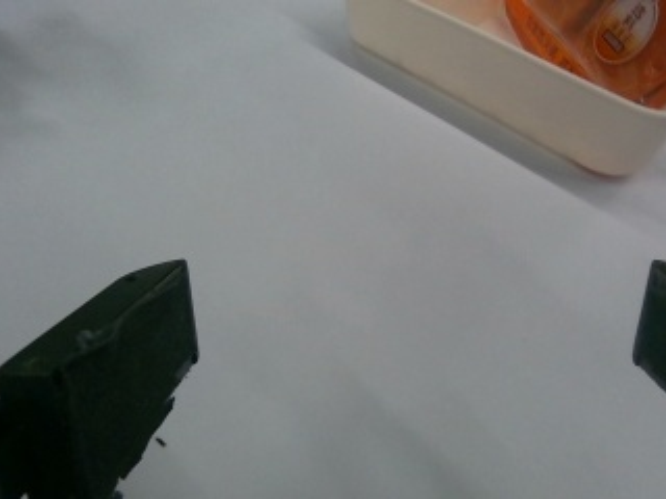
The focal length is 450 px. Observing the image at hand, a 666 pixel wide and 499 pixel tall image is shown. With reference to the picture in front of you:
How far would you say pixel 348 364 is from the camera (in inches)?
7.24

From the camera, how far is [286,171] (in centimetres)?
25.2

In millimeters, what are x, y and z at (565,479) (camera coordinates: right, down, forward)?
(84, 83, 156)

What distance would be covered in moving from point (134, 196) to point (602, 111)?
0.240m

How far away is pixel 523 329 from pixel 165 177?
199 mm

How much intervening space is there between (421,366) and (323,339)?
42 mm

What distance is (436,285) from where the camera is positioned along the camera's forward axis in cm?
20.4

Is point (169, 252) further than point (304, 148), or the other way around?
point (304, 148)

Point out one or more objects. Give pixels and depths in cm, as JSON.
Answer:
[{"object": "bag", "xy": [623, 34], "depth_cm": 22.6}, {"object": "tub", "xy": [517, 88], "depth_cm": 23.6}]

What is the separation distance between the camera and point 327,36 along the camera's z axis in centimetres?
33.4

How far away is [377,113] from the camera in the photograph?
27.9 centimetres

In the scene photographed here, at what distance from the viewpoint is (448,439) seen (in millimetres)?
166

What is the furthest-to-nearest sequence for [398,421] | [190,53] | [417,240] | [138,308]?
[190,53] > [417,240] > [398,421] > [138,308]

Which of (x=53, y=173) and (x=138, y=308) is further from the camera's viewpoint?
(x=53, y=173)

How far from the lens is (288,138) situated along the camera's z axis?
10.58 inches

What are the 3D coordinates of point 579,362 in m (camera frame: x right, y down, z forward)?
(0.103, 0.047, 0.180)

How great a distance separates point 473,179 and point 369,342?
0.366 feet

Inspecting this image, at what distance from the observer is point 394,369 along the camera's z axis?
182mm
